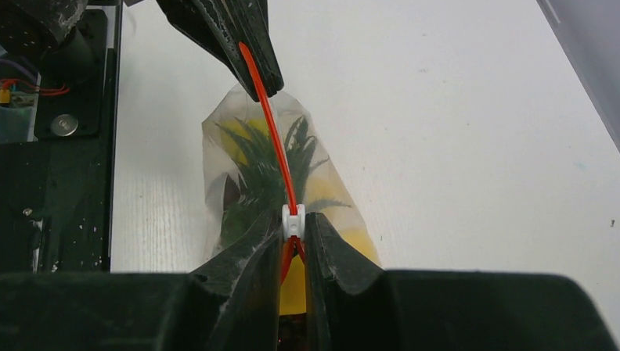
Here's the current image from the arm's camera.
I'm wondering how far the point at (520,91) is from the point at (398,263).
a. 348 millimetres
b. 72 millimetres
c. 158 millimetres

a.

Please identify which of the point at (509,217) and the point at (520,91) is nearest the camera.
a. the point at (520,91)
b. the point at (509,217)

b.

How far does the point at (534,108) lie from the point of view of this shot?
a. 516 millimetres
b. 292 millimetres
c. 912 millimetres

a.

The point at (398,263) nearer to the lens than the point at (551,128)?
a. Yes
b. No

a.

